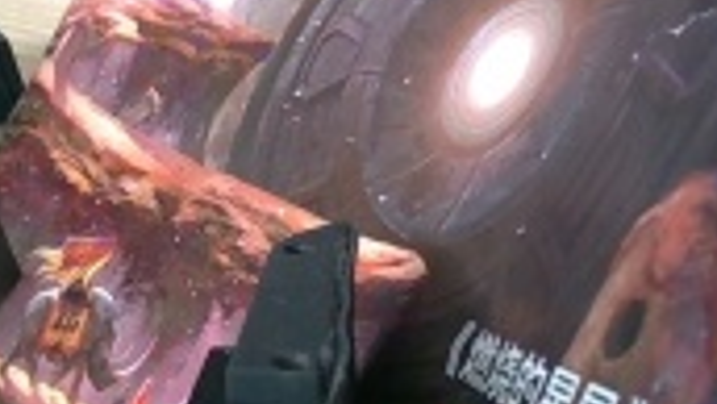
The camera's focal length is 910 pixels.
Operator: What depth does the camera see pixel (x=360, y=152) at?
Robot: 4.7 inches
Operator: In this picture, how far from the camera is pixel (x=652, y=210)?
Robot: 3.0 inches
Operator: I'd like the distance from the camera to pixel (x=564, y=293).
Robot: 3.2 inches
Operator: From the camera's point of view, is pixel (x=64, y=310) or pixel (x=352, y=27) farther away?
Robot: pixel (x=64, y=310)
Operator: Measure the straight-line distance from pixel (x=64, y=310) to pixel (x=564, y=293).
Robot: 4.5 inches
Operator: What depth does the camera see pixel (x=81, y=339) at?
Robot: 6.3 inches
Operator: dist pixel (x=360, y=152) to pixel (x=652, y=210)?
Robot: 2.0 inches
Operator: Estimate how far from the lens pixel (x=293, y=160) is.
Robot: 5.5 inches
